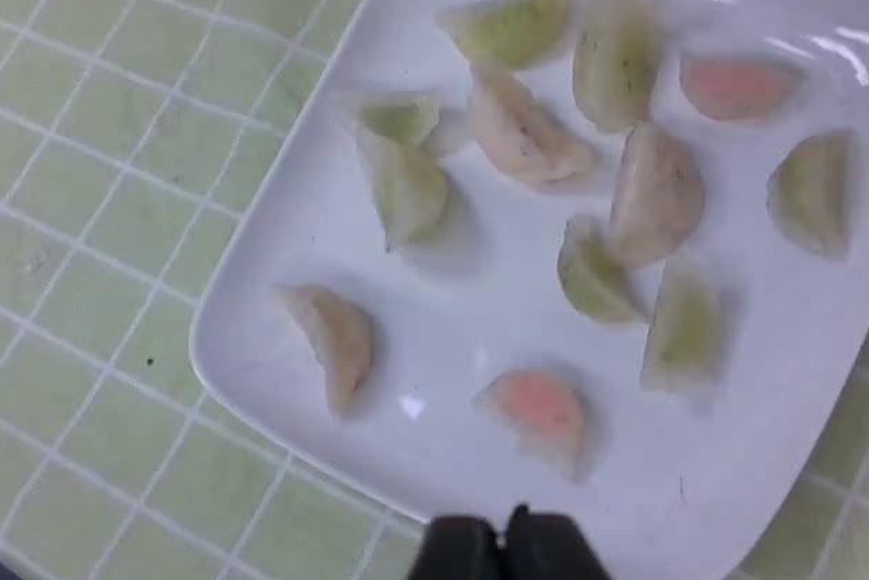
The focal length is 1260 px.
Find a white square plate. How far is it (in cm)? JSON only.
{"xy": [693, 463], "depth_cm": 44.2}
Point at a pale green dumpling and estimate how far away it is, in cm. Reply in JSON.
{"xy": [502, 30], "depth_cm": 50.7}
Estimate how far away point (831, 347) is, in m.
0.43
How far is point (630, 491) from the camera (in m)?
0.45
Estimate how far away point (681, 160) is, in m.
0.48
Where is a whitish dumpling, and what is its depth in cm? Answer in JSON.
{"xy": [657, 204], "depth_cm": 47.1}
